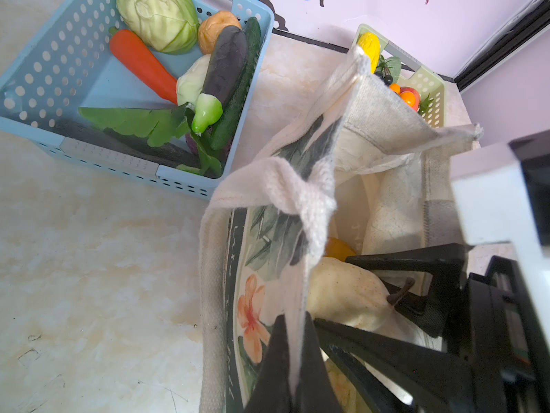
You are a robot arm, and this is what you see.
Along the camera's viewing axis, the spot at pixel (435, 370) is 3.7 in out.
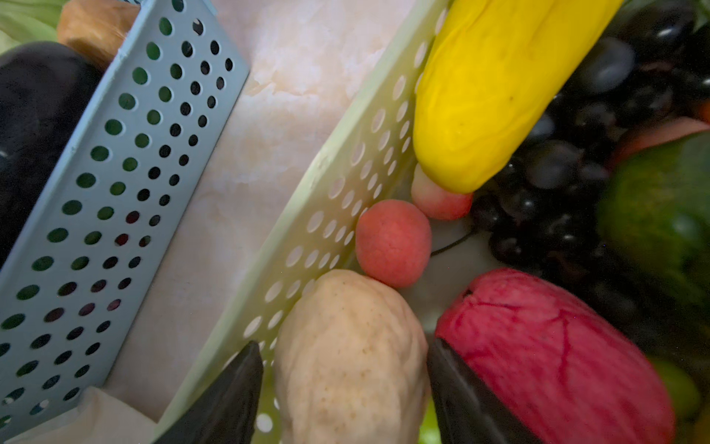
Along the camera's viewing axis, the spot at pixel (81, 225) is 5.3 in out.
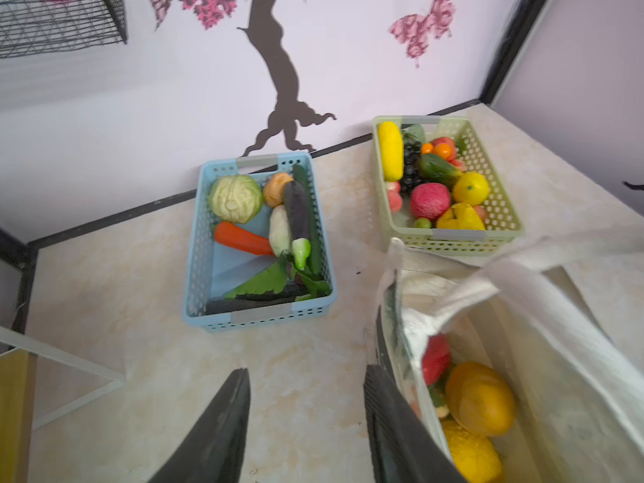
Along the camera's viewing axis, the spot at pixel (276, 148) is 24.6 in out.
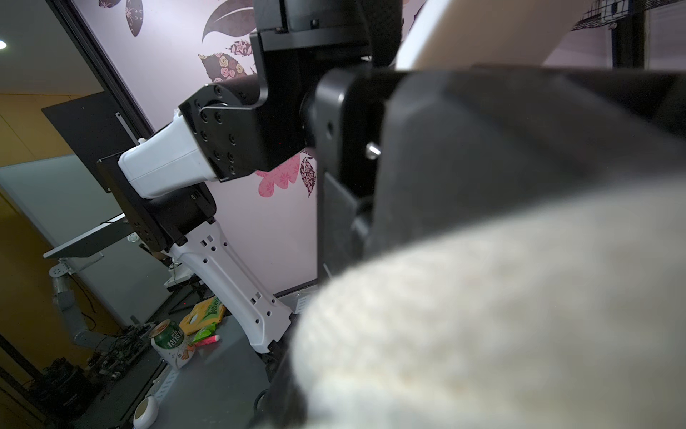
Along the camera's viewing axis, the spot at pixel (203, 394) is 21.0 in out.
